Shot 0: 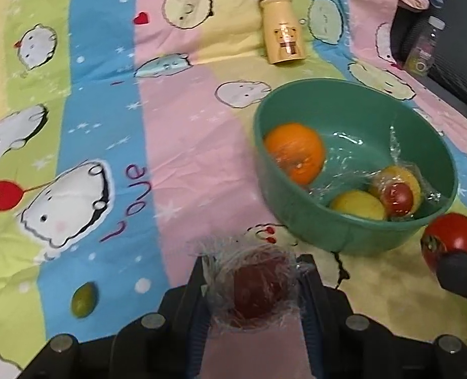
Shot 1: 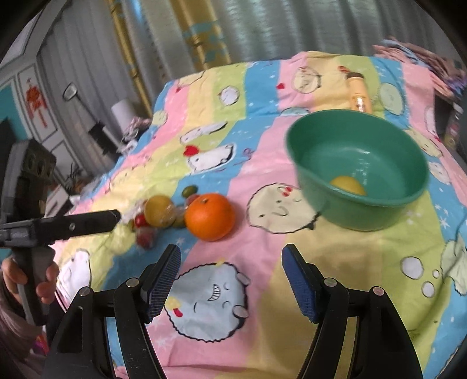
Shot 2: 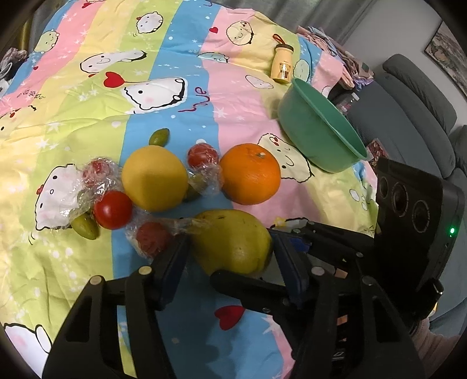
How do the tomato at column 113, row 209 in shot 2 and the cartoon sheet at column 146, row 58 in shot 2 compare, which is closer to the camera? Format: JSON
{"result": "tomato"}

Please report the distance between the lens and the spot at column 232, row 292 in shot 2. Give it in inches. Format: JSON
{"result_in": 3.7}

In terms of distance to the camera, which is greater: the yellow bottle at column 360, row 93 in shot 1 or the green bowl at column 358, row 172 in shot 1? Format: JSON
{"result": "yellow bottle"}

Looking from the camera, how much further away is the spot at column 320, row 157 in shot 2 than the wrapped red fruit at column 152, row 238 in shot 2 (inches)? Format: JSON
{"result_in": 5.3}

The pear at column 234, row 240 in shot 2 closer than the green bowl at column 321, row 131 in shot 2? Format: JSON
{"result": true}

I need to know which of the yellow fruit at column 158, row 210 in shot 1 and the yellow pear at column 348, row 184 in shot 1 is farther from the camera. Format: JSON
{"result": "yellow fruit"}

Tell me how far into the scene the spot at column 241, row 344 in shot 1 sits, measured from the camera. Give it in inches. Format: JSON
{"result_in": 4.7}

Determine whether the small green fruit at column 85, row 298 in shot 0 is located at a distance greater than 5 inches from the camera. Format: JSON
{"result": true}

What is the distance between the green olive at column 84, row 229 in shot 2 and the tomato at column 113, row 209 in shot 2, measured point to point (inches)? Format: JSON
{"result_in": 1.3}

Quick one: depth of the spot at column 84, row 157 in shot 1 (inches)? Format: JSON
{"result_in": 66.4}

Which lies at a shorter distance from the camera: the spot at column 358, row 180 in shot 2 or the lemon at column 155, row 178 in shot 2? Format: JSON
{"result": "lemon at column 155, row 178 in shot 2"}

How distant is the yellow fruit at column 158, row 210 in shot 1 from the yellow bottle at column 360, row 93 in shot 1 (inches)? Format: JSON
{"result_in": 22.1}

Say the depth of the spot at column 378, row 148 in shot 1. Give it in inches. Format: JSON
{"result_in": 8.7}

